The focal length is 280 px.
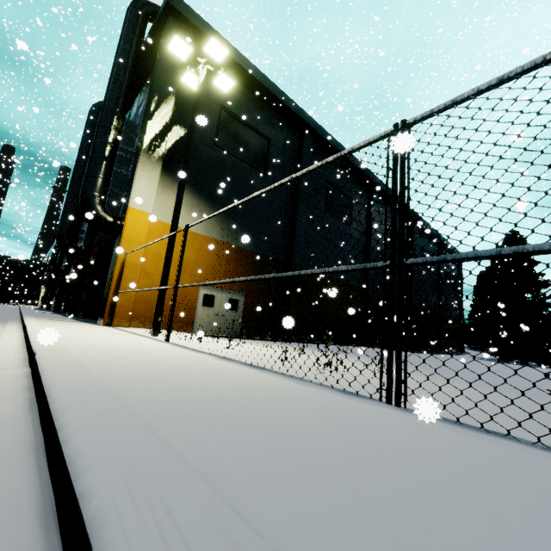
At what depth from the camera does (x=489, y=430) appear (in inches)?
80.7

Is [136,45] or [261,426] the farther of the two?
[136,45]

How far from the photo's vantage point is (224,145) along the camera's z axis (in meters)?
15.8

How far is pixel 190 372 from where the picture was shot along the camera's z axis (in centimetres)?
318

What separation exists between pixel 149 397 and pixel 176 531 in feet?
4.86

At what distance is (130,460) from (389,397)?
2288 mm

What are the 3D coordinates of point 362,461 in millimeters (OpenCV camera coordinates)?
(414, 891, 1317)

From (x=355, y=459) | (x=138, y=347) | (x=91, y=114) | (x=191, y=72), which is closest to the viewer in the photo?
(x=355, y=459)

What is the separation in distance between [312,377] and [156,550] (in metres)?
3.12

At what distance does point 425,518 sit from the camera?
0.95 m

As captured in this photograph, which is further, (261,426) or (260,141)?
(260,141)

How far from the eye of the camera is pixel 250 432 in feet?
5.12

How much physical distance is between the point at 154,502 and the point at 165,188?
46.4ft

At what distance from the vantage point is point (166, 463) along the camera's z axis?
107 centimetres

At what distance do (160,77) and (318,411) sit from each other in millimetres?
15950

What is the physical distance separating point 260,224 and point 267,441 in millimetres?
16220

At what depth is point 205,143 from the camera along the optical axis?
14.8 m

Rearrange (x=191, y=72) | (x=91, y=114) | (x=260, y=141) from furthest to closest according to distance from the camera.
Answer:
(x=91, y=114) → (x=260, y=141) → (x=191, y=72)

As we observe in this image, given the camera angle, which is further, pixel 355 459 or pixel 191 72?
pixel 191 72

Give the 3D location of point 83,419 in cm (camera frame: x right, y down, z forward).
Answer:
(-97, 73, 140)

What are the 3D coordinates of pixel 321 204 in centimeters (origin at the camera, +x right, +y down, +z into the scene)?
(361, -556, 2158)

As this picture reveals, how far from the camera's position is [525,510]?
1068 mm

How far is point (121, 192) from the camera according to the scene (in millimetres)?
15742
